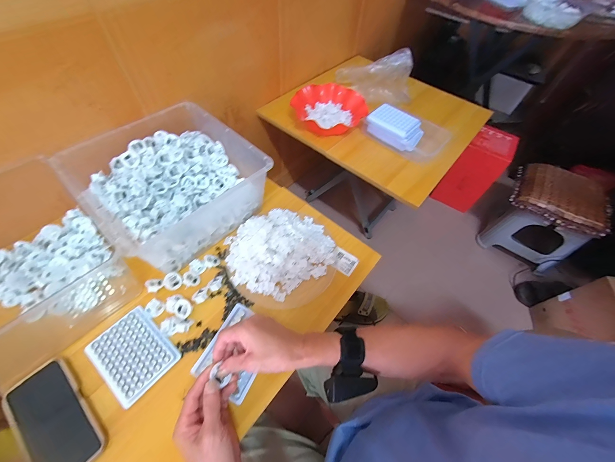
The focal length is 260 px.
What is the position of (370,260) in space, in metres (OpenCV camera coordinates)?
(0.134, 0.063, 0.555)

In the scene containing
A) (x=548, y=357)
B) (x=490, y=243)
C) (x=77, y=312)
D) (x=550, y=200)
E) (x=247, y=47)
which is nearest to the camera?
(x=548, y=357)

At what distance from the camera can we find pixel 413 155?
70.4cm

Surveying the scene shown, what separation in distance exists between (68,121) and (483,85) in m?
1.506

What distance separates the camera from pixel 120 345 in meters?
0.421

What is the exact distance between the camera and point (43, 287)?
451 millimetres

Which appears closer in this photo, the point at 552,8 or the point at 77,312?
the point at 77,312

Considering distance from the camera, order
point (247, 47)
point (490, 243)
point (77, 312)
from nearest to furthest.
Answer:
1. point (77, 312)
2. point (247, 47)
3. point (490, 243)

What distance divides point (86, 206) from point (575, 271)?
5.044 ft

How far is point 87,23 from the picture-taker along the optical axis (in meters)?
0.411

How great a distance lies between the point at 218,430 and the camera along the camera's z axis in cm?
33.0

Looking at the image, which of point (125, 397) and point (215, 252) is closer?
point (125, 397)

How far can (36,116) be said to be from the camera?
0.441 m

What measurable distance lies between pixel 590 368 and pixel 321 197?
1055mm

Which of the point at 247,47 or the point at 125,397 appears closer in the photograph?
the point at 125,397

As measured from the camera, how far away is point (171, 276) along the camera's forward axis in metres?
0.487

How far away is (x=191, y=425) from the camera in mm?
335

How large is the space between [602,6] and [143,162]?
125.5 centimetres

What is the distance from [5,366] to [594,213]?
1444 millimetres

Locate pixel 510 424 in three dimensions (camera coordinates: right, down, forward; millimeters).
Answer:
(184, 174, 234)

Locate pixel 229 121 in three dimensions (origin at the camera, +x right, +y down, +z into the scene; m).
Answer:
(-0.229, -0.318, 0.755)

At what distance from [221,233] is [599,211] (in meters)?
1.123

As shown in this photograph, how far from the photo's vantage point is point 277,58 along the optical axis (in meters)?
0.737
